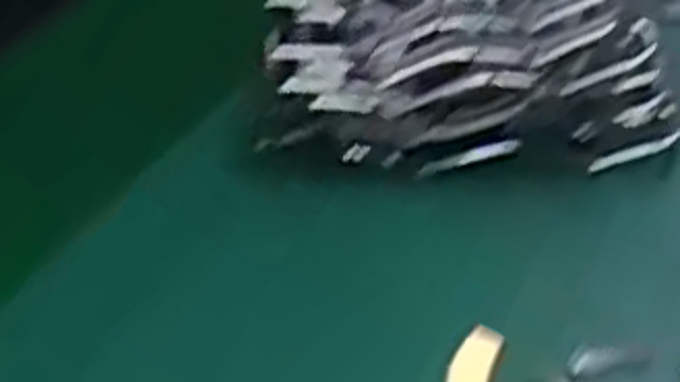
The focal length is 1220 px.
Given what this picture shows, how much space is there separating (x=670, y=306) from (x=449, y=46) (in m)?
0.19

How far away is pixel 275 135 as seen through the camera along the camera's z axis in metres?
0.51

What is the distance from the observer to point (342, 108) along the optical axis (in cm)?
50.7

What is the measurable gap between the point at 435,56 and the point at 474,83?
20mm

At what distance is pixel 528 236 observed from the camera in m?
0.56

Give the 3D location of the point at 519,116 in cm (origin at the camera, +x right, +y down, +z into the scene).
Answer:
(7.4, -3.1, 50.2)

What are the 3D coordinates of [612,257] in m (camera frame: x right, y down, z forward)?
(0.128, 0.031, 0.568)

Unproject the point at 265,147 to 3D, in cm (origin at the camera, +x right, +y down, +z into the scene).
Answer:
(-3.1, -1.8, 52.3)

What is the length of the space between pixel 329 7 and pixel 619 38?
5.20 inches

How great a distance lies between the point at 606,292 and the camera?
1.932ft

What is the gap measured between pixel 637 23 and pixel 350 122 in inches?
4.83

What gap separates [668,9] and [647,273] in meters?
0.12

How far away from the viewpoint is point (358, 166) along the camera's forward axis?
51.9cm

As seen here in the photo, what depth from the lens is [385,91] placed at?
503 millimetres

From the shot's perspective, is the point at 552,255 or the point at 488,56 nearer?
the point at 488,56

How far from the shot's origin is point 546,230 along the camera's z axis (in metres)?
0.56

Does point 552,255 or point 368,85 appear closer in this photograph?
point 368,85

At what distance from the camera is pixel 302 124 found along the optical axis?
50.4 centimetres

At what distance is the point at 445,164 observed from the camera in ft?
1.68

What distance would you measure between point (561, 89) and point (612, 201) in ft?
0.21
